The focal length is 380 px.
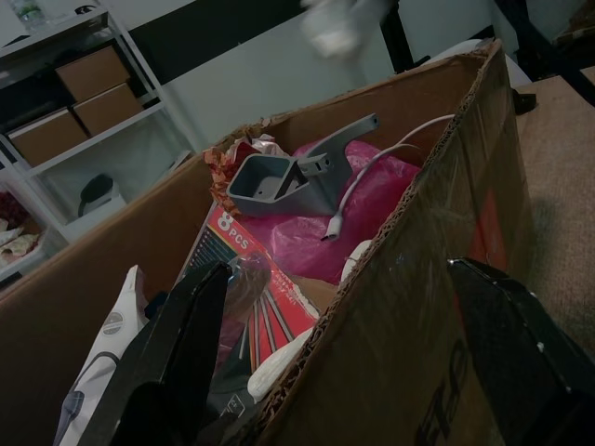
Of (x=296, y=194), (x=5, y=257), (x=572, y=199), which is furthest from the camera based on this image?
(x=5, y=257)

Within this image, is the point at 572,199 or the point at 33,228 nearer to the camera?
the point at 572,199

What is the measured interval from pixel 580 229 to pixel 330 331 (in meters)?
0.32

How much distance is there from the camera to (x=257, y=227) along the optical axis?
0.26m

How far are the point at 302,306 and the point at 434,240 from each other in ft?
0.23

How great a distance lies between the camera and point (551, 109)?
51.9cm

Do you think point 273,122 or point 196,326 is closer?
point 196,326

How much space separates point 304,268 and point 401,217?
0.378 feet

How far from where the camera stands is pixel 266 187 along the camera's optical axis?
30.9 centimetres

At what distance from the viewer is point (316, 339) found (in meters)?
0.09

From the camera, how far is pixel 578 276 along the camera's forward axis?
27.6 cm

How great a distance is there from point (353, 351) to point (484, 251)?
0.422 ft

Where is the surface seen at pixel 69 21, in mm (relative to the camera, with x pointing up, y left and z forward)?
(620, 718, 1167)

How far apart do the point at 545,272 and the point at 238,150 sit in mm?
268

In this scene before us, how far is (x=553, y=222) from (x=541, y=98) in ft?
1.06

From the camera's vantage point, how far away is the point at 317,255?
0.23 meters

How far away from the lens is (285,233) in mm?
244

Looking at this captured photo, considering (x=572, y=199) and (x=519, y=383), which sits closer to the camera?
(x=519, y=383)

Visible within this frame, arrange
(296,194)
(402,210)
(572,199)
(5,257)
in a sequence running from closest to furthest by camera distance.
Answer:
(402,210), (296,194), (572,199), (5,257)

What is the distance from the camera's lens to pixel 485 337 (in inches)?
3.52

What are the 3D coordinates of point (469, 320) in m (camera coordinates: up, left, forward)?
(-0.026, -0.044, 0.097)

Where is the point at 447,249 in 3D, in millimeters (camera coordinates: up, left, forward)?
(-11, -59, 150)

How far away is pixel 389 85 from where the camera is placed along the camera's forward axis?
339 millimetres
